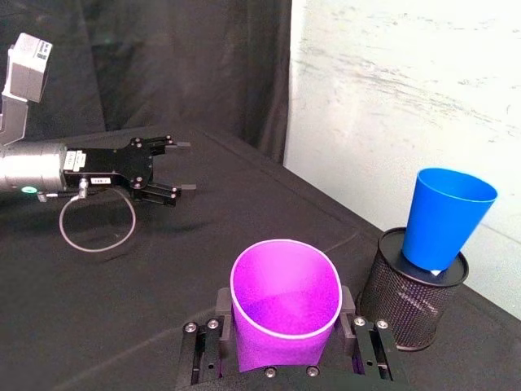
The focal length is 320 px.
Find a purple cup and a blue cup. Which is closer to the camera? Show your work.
Purple cup: at (285, 281), depth ≈ 17.3 cm
Blue cup: at (451, 199), depth ≈ 25.2 cm
Depths: 17.3 < 25.2
Answer: purple cup
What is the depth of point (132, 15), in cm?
70.4
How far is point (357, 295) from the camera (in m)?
0.389
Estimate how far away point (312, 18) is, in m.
0.870
